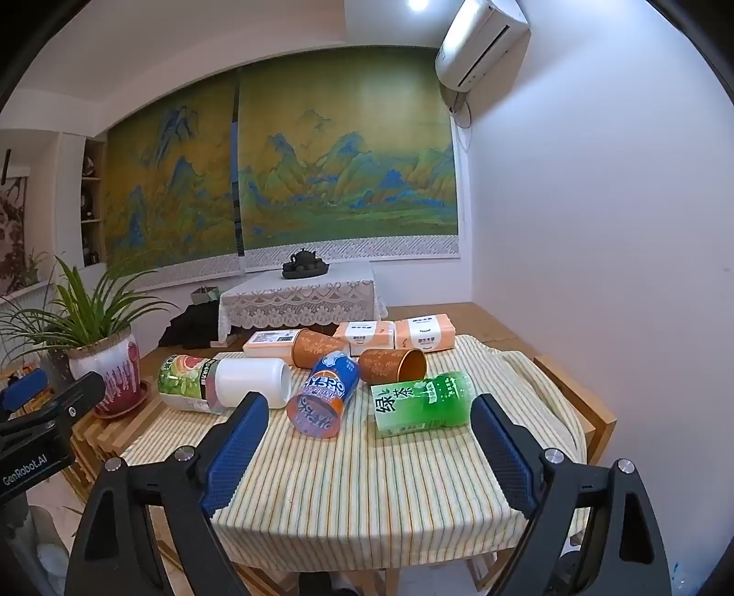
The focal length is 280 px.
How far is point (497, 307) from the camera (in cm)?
152.7
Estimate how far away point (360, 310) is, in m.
1.203
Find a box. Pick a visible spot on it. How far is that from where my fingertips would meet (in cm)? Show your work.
Where the fingertips would meet: pixel (370, 395), depth: about 12.9 cm
Box: pixel (429, 333), depth: about 51.2 cm
Forward = object depth - fingertip depth = 51.2 - 12.9 = 38.3 cm
Right of the fingertips: about 11.1 cm
Down from the fingertips: about -0.7 cm
Straight-line distance = sqrt(forward^2 + right^2 + down^2) = sqrt(38.3^2 + 11.1^2 + (-0.7)^2) = 39.9 cm
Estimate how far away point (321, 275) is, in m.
1.383
